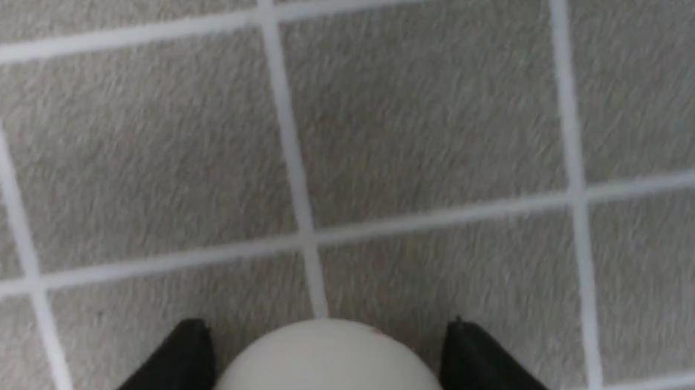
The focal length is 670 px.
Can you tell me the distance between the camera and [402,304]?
11.9 centimetres

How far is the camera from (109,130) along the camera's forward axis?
4.31 inches

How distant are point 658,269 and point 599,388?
0.079 feet

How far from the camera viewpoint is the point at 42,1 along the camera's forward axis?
0.345 ft

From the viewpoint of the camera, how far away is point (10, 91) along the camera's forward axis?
0.351 feet

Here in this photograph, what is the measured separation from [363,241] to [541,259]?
3.1 cm

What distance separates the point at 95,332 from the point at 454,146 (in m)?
0.07

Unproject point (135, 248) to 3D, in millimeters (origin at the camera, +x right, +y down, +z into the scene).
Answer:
(-36, 9, 113)

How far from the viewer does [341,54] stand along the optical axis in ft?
0.36

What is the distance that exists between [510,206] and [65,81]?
0.253ft

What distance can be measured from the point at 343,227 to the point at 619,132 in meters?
0.05

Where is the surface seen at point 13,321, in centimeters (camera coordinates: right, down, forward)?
(-5.7, 2.2, 11.3)

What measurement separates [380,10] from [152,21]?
0.120ft

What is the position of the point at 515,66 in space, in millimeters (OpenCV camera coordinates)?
(28, -21, 114)

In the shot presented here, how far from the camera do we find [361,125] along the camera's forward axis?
0.11m

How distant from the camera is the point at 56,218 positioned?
0.11 meters

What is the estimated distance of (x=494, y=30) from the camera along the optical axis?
0.11 meters

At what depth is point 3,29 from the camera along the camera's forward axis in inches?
4.14
